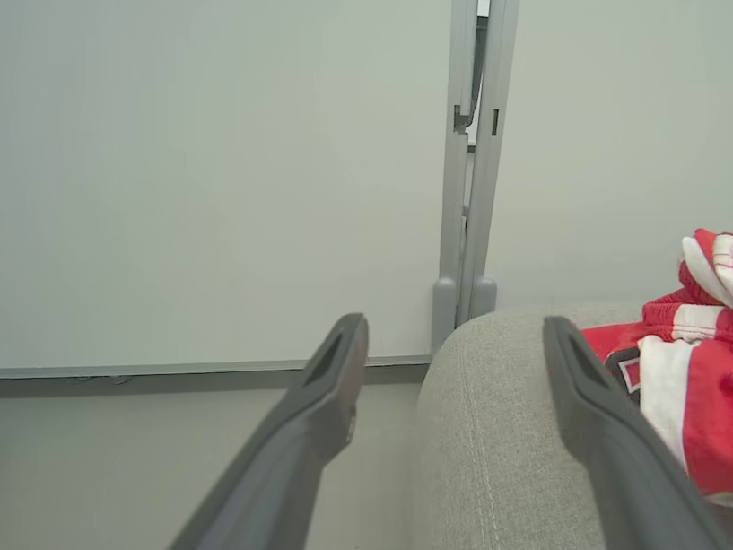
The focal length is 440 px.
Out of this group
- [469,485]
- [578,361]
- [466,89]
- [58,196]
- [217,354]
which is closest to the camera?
[578,361]

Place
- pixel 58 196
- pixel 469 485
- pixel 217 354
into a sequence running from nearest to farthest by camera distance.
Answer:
pixel 469 485 < pixel 58 196 < pixel 217 354

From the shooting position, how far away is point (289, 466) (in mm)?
71

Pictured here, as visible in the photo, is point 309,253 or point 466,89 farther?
point 309,253

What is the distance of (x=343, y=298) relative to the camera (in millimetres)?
739

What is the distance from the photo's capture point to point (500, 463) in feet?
0.91

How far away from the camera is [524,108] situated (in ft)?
1.96

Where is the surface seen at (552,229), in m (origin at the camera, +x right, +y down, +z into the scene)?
(0.296, -0.073, 0.673)

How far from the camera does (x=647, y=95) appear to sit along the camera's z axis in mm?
577

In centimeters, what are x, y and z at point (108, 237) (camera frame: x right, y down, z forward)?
(-37.1, -5.3, 70.1)

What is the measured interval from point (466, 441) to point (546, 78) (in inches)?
19.86

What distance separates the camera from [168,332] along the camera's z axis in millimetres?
773

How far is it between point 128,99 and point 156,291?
0.919 ft

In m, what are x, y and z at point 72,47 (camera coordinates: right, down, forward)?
(-0.354, -0.276, 0.590)

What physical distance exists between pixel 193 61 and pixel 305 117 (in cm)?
14.6

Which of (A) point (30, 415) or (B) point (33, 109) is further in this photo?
(A) point (30, 415)

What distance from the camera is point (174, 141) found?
2.090 ft

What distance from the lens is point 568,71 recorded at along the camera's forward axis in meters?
0.57

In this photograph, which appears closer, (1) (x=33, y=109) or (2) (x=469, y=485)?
(2) (x=469, y=485)

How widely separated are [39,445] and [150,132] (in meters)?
0.53

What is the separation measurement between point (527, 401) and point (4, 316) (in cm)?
81.9

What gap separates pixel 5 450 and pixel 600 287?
3.301 ft

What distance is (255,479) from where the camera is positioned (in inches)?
2.66
